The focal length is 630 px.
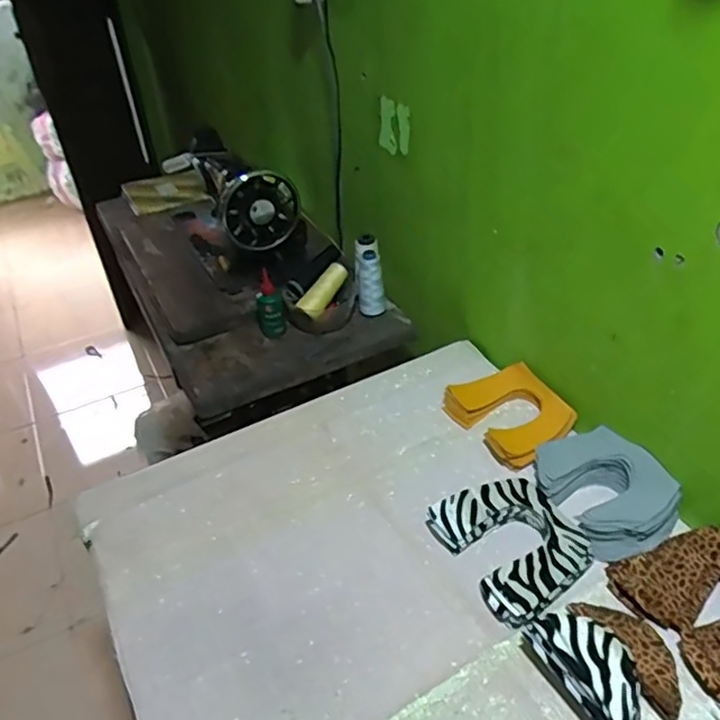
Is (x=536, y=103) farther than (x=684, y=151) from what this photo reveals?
Yes

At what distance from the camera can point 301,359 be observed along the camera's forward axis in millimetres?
1023

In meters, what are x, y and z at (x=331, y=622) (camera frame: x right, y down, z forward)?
(-0.030, 0.274, 0.663)

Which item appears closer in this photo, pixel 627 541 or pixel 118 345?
pixel 627 541

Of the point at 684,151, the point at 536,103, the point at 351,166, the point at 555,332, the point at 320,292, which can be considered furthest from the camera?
the point at 351,166

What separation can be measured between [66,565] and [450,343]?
113.6 centimetres

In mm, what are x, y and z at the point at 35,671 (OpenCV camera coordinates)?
(-706, 677, 1380)

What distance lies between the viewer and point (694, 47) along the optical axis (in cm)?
51.8

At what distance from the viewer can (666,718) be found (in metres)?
0.562

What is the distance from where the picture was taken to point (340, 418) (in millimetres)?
898

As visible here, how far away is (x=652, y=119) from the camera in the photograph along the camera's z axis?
58.8cm

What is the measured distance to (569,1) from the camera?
0.625 meters

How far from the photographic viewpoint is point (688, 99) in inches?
21.39

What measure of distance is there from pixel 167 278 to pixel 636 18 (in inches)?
35.96

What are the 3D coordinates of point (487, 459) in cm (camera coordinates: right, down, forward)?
(16.2, 12.7, 81.0)

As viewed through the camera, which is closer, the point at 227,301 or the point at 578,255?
the point at 578,255

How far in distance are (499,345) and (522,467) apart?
8.70 inches

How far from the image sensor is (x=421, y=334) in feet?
3.592

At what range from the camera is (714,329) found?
594 mm

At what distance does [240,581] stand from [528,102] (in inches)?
25.46

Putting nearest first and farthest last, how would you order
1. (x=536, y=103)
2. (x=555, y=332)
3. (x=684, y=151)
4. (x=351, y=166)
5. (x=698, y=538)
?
(x=684, y=151), (x=698, y=538), (x=536, y=103), (x=555, y=332), (x=351, y=166)

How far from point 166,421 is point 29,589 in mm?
528

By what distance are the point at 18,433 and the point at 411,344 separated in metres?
1.564
